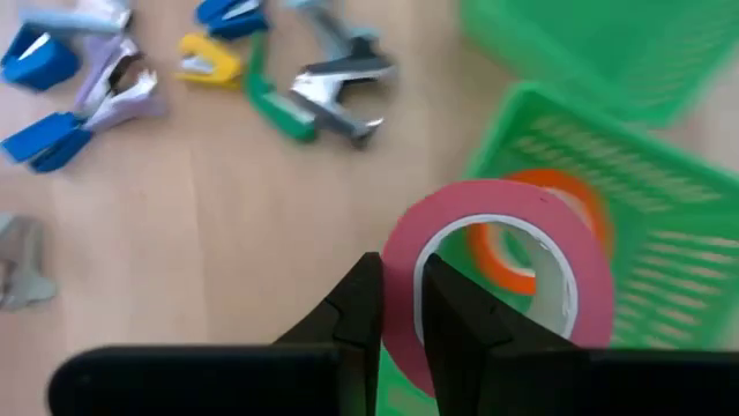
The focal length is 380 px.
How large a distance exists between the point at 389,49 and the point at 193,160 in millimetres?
132

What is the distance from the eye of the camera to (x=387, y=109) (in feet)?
0.695

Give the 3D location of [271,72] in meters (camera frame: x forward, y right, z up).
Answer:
(0.219, -0.056, 0.079)

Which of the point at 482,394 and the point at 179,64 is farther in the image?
the point at 179,64

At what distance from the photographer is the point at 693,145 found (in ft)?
0.638

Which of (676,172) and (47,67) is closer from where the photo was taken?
(676,172)

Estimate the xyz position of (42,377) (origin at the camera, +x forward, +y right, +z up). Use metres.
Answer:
(0.229, -0.201, -0.104)

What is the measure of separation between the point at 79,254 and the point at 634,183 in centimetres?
31.4

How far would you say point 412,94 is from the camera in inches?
8.30

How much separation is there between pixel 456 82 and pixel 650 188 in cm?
11.0

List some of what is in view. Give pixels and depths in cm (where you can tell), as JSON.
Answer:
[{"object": "pink tape roll", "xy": [497, 272], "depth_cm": 18.2}, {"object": "green tray", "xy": [647, 220], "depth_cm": 19.3}, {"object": "orange roll", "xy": [525, 250]}]

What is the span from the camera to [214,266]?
0.220m

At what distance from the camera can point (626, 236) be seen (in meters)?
0.194

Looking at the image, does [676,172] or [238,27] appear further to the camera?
[238,27]

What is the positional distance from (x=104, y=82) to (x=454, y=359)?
0.244 m

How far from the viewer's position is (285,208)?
0.712 ft

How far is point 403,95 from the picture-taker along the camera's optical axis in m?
0.211

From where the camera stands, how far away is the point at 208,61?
207 millimetres
